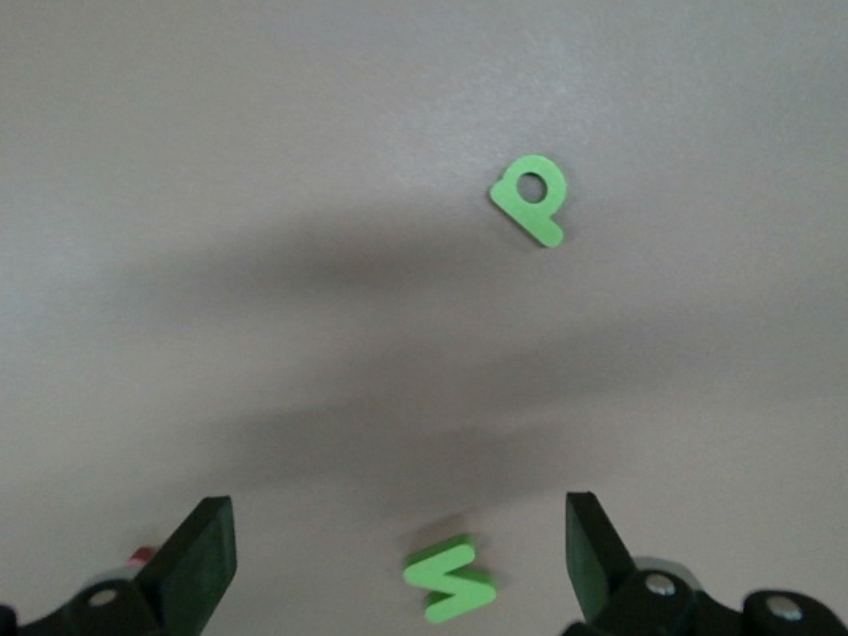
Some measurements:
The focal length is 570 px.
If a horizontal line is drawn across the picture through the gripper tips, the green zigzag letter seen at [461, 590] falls below it.
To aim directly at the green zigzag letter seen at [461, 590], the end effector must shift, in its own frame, down.
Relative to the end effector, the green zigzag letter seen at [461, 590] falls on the right.
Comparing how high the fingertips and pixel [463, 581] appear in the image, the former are higher.
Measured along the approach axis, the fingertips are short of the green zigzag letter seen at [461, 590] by 62 mm.
